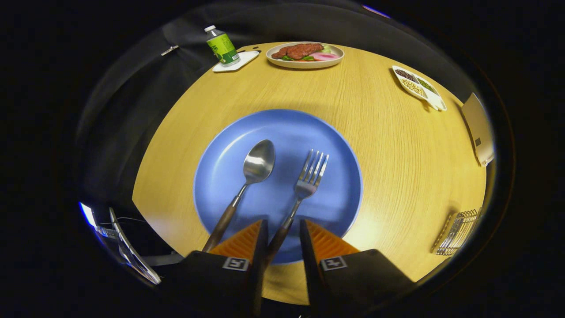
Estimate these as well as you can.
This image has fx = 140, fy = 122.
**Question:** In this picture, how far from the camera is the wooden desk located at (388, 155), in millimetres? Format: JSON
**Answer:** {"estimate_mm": 172}

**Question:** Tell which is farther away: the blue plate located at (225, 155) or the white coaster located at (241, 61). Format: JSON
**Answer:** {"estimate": "white coaster"}

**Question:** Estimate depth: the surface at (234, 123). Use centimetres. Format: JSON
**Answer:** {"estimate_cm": 18.9}

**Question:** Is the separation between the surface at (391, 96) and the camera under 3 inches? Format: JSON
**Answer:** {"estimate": false}

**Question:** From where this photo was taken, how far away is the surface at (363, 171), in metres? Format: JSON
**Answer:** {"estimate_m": 0.174}

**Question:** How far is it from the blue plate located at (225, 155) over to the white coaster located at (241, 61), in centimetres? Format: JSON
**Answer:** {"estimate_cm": 36.8}

